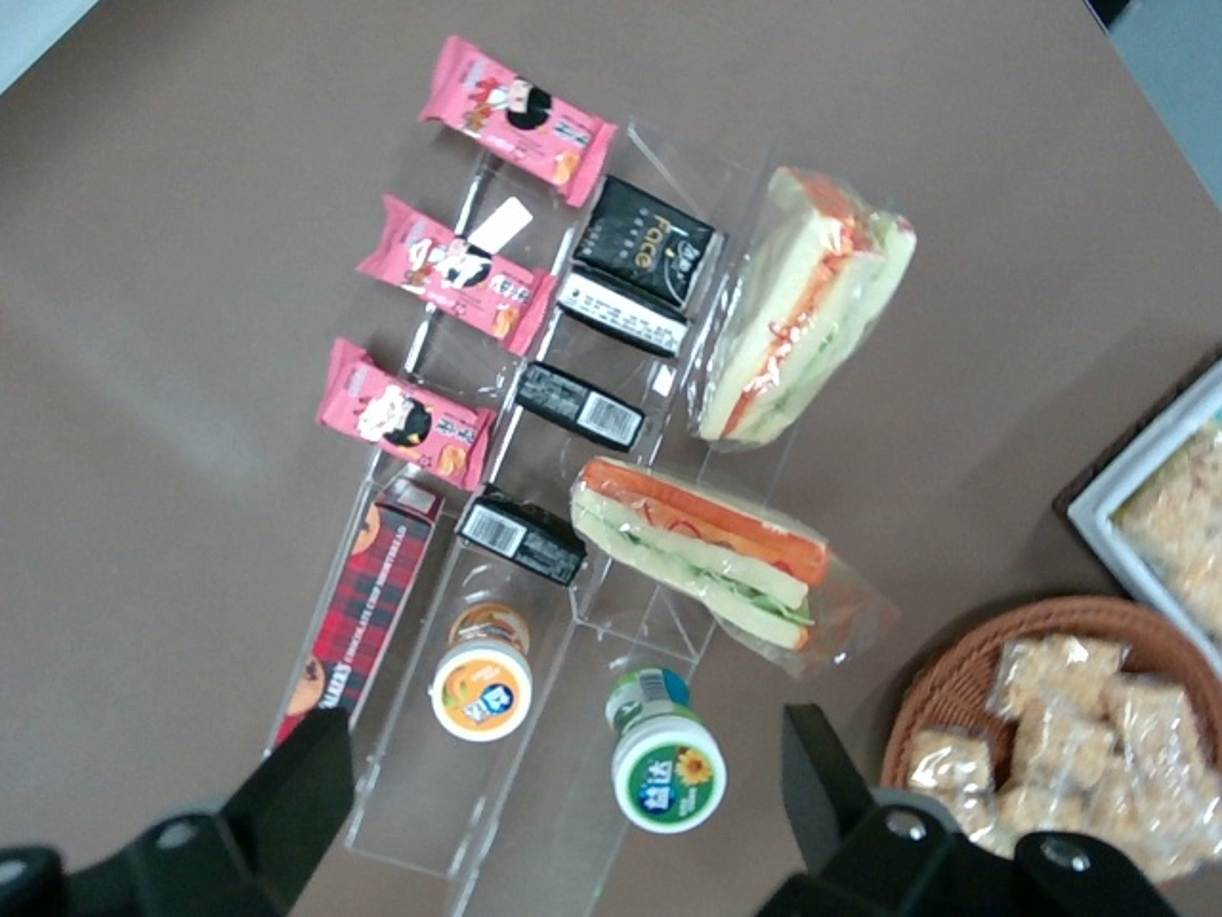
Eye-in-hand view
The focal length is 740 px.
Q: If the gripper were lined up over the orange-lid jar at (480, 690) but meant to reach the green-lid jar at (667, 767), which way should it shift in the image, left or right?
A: right
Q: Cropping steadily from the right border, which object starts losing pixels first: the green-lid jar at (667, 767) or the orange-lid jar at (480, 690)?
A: the green-lid jar
